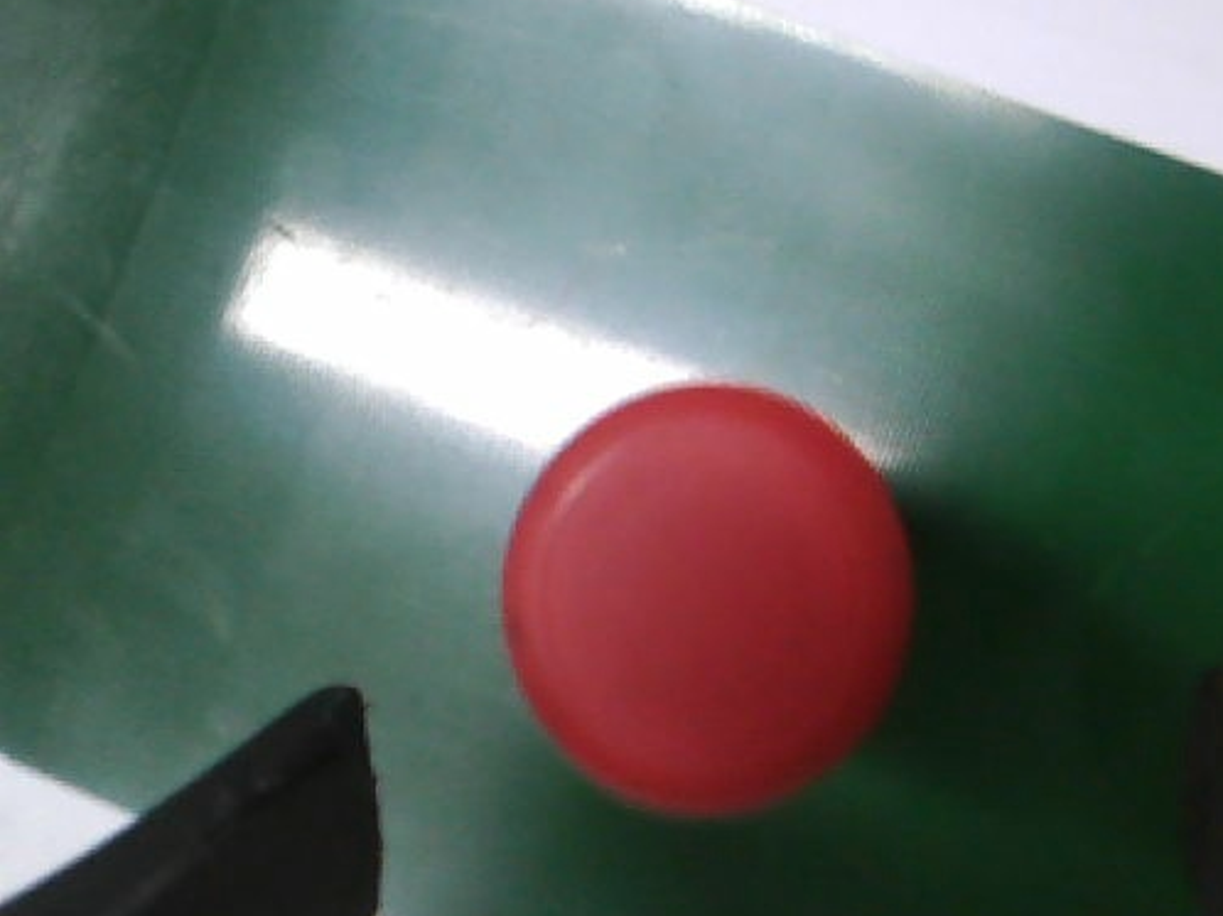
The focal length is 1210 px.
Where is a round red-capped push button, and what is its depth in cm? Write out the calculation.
Position in the image: (710, 583)
Endpoints: (593, 423), (825, 770)
Size in the image = √((825 - 593)² + (770 - 423)²) = 417 px
Actual size ≈ 4.0 cm
Distance = focal length · actual size / size in the image = 1210 · 4.0 / 417 = 11.6 cm
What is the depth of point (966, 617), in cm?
18.1
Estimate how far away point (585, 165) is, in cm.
18.8
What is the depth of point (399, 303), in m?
0.188
